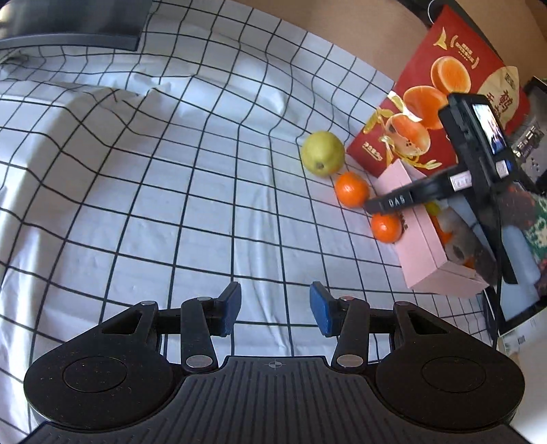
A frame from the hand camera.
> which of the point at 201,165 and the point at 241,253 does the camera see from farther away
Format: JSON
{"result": "point at 201,165"}
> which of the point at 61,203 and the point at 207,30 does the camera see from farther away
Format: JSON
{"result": "point at 207,30"}
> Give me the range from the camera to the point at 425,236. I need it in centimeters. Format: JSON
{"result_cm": 28.0}
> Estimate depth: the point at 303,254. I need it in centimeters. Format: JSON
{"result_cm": 24.8}
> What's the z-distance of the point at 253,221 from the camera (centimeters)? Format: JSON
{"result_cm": 24.6}
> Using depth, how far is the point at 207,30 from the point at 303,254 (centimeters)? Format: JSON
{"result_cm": 31.9}
